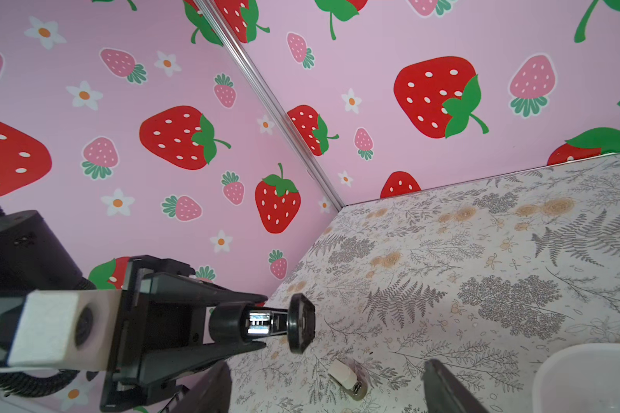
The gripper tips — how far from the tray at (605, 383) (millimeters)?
~270 millimeters

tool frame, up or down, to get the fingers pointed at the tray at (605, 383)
Down

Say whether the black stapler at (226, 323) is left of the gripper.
Yes

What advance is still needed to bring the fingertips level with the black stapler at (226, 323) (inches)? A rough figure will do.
~3 inches

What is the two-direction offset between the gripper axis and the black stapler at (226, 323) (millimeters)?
Left: 66 millimeters, down: 45 millimeters

